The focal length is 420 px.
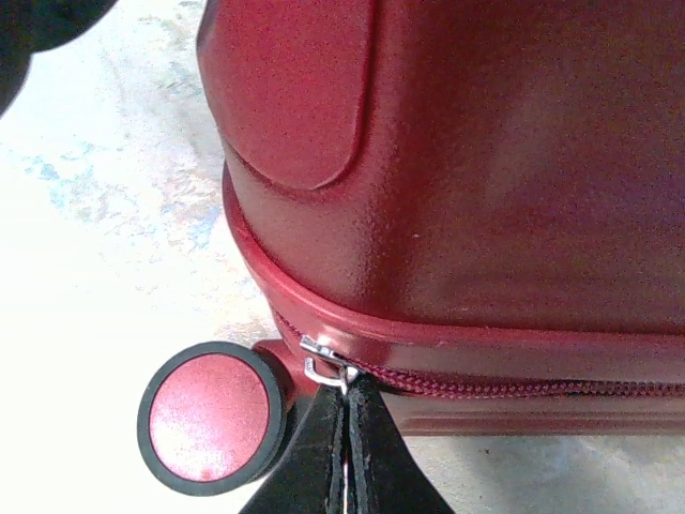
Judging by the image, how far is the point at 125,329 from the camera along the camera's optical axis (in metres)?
0.22

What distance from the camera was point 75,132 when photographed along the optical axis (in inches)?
11.99

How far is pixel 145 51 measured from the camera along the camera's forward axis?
14.06 inches

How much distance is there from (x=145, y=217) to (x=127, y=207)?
0.052ft

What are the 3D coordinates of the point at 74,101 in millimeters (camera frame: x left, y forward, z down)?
(209, 323, -120)

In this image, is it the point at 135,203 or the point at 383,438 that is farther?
the point at 135,203

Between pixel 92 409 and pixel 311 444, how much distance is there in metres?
0.19

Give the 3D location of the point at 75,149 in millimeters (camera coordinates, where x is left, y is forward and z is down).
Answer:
(190, 295, -75)

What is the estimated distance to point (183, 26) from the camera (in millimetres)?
378

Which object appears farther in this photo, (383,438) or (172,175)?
(172,175)

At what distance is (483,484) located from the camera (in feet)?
0.61

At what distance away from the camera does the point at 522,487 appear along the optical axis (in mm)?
184

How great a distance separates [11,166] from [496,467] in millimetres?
352

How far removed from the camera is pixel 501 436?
0.20m

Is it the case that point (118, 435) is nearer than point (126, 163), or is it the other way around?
point (118, 435)

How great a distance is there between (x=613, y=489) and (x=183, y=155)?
30.8 centimetres

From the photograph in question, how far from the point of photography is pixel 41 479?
0.19 metres
